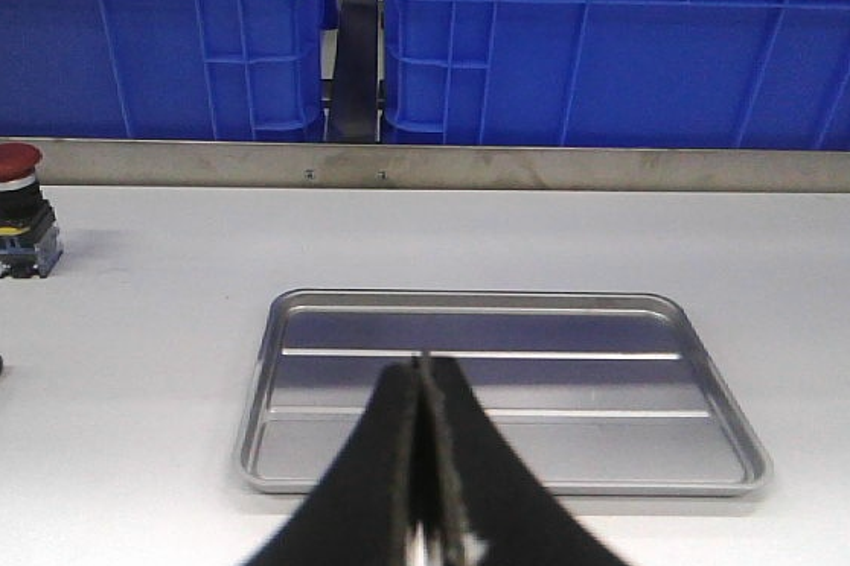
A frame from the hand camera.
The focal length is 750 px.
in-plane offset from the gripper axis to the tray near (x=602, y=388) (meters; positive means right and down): [+0.095, +0.148]
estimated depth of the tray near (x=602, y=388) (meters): 0.384
